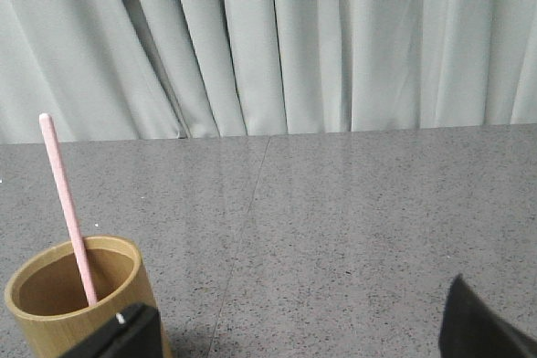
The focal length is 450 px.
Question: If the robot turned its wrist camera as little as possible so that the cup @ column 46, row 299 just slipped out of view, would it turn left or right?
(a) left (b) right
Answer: (b)

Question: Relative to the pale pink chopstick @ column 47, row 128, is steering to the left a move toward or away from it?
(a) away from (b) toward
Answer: (b)

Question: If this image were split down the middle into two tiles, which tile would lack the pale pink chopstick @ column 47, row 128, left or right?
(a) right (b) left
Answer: (a)

